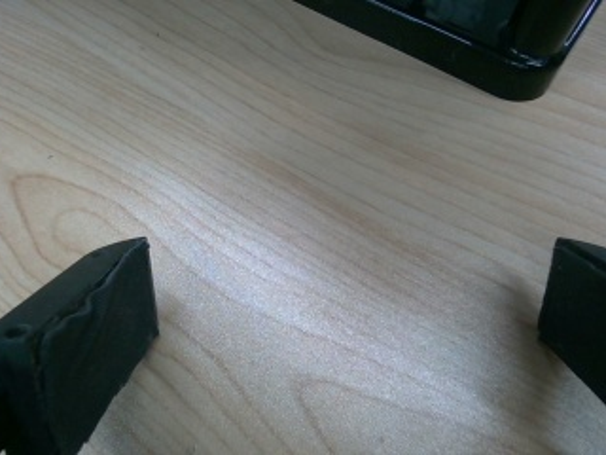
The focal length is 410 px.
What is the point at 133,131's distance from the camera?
12.5 centimetres

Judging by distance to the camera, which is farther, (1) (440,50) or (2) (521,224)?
(1) (440,50)

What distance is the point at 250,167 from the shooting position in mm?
117

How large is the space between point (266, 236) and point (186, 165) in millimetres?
33

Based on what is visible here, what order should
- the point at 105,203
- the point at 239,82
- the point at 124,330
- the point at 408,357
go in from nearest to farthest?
the point at 124,330
the point at 408,357
the point at 105,203
the point at 239,82

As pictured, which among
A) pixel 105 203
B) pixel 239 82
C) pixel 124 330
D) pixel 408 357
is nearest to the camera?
pixel 124 330

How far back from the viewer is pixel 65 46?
0.143 m

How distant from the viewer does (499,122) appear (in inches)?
4.84

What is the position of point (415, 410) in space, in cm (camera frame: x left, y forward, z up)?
(-2.4, 8.7, -3.9)

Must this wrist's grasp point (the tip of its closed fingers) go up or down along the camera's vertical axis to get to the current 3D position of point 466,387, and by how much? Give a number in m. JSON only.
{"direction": "down", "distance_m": 0.029}

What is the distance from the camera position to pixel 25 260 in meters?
0.106

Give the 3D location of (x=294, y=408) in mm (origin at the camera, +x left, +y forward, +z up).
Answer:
(2, 88, -39)

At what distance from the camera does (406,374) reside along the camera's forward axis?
0.090 metres

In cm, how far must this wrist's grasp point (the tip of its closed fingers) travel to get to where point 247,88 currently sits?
6.2

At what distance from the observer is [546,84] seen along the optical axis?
12.4 cm

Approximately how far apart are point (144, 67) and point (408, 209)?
0.322 ft

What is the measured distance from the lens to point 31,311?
0.055 m

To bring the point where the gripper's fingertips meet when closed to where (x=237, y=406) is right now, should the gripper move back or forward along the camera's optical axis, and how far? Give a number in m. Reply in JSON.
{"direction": "back", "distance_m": 0.024}

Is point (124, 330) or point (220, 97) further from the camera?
point (220, 97)

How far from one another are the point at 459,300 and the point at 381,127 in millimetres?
55

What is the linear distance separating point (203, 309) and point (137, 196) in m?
0.039

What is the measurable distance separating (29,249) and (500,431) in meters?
0.120

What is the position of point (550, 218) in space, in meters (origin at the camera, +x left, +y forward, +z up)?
(-0.066, 0.107, 0.002)

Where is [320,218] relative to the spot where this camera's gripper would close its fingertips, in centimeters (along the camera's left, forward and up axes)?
(0.6, -0.3, 0.9)

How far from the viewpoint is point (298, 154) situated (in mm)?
119
